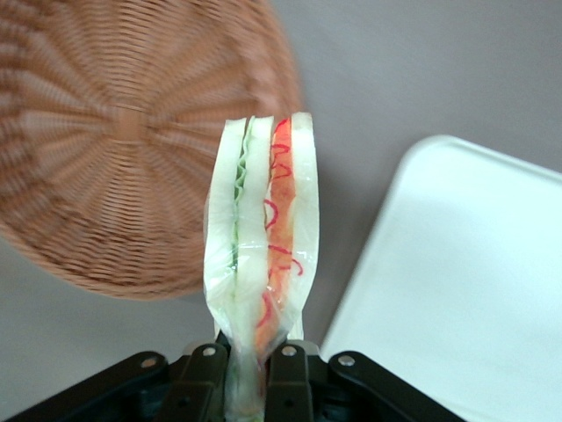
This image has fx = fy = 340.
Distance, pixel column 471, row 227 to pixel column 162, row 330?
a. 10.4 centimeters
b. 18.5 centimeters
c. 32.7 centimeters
c.
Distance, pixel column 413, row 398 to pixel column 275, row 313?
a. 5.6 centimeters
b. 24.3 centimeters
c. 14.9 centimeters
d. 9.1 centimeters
a.
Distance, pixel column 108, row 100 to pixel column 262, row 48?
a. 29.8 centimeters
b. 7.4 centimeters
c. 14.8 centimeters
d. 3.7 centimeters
c.
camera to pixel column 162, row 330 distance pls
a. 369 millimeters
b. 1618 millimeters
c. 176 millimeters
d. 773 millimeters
a.
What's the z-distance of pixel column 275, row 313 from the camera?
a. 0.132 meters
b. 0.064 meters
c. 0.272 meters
a.
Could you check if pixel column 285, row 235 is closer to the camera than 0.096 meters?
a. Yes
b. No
b.
